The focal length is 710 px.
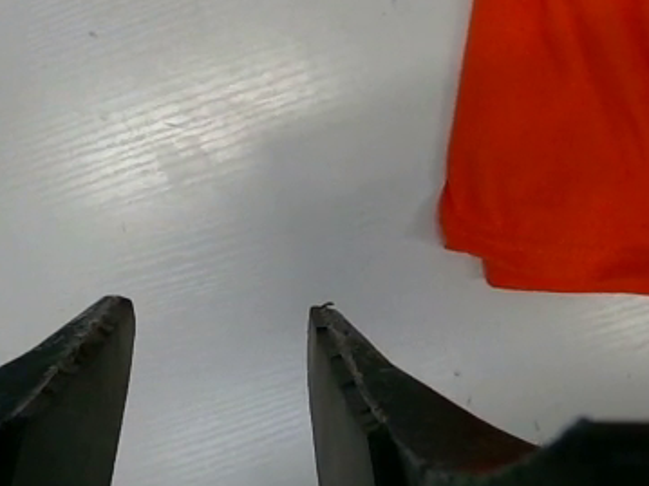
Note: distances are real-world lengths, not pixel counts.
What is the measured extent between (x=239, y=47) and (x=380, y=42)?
2.56 inches

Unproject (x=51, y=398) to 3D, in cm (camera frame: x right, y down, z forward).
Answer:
(-3.6, 2.0, 8.9)

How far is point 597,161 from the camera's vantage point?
13.39 inches

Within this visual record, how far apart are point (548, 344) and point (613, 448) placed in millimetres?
339

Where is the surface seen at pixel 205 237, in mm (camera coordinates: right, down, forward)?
(-58, -3, 339)

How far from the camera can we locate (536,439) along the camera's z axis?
0.37 meters

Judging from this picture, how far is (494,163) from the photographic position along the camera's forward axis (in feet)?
1.10

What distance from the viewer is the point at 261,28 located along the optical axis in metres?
0.33

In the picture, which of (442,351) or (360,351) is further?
(442,351)

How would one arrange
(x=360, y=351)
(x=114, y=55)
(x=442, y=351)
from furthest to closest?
(x=442, y=351)
(x=114, y=55)
(x=360, y=351)

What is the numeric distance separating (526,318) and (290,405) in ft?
0.40

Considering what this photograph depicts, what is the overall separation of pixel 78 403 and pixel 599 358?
312 mm

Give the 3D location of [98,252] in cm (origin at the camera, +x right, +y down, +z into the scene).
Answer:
(-11.0, 0.4, 33.6)

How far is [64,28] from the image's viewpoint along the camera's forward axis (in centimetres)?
32.0

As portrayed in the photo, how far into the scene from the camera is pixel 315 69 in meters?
0.33

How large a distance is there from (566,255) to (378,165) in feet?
0.32

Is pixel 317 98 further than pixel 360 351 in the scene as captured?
Yes

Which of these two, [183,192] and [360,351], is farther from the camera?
[183,192]

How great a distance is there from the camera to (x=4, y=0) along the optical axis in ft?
1.04

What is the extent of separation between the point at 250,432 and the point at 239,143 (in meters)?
0.14

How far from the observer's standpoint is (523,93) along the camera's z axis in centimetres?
33.4

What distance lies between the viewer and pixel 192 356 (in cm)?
34.7

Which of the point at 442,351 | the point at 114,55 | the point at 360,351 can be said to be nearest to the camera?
the point at 360,351
